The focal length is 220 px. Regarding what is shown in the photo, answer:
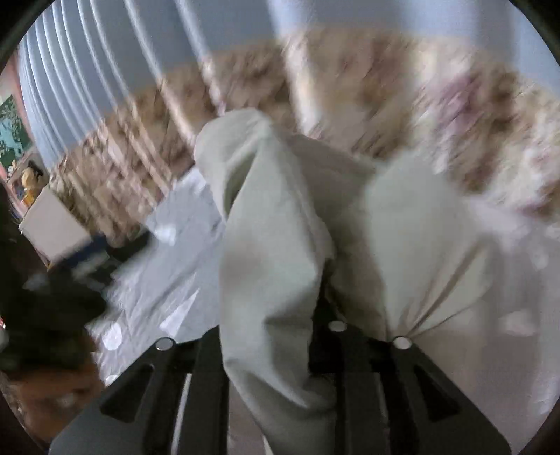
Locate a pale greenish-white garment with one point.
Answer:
(280, 245)

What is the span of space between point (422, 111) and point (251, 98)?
33.8 cm

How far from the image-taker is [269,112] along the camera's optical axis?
16.61 inches

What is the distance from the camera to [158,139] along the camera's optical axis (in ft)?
1.64

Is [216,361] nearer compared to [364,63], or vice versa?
[216,361]

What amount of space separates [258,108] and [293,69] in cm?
14.6

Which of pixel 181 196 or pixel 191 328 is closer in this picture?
pixel 191 328

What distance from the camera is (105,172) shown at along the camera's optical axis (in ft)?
2.70

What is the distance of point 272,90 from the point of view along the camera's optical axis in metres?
0.39

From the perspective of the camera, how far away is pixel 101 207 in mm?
1017

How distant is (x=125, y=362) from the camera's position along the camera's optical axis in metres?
0.20

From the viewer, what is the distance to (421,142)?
339 mm

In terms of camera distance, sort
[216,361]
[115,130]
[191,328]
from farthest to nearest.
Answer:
[115,130] → [191,328] → [216,361]

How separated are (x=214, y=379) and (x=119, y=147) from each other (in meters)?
0.81

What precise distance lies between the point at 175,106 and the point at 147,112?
0.13m

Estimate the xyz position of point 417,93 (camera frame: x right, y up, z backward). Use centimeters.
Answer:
(25.0, 25.1, -27.5)

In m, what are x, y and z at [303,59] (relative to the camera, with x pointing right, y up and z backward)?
(0.033, 0.251, -0.241)

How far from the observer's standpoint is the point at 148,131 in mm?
466
